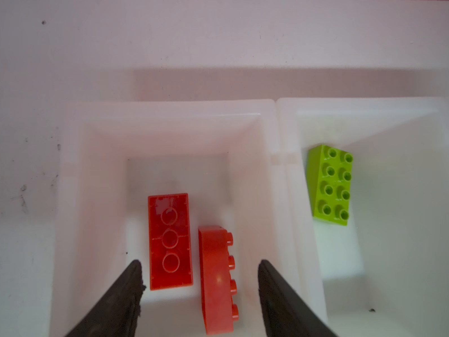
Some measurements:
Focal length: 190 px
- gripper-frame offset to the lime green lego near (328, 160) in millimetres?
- 120 millimeters right / 13 millimeters up / 94 millimeters forward
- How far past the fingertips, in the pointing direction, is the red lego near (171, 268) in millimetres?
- 34 millimeters
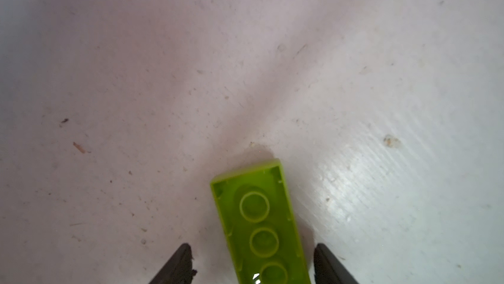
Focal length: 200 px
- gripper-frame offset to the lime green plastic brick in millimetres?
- 0 millimeters left / 32 millimeters up / 6 millimeters forward
